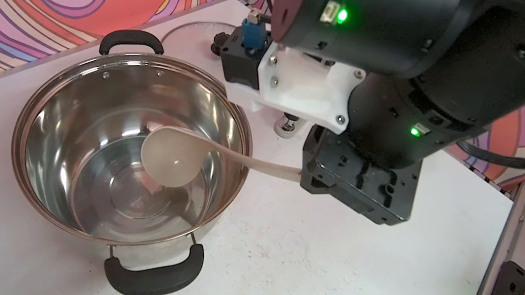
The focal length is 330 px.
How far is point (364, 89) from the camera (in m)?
0.195
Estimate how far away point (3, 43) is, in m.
0.555
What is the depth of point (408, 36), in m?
0.120
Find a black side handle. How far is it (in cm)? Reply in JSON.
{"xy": [165, 280], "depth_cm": 27.4}
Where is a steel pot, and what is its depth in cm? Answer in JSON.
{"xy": [90, 116], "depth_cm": 43.4}
